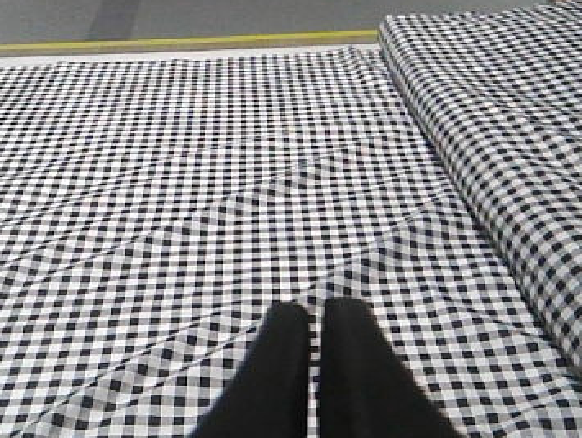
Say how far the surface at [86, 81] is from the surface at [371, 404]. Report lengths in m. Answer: About 1.40 m.
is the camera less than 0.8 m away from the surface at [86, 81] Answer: No.
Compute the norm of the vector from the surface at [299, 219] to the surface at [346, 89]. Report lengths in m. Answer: About 0.42 m.
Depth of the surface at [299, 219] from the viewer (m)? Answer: About 0.99 m.
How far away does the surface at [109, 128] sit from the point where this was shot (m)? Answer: About 1.24 m.
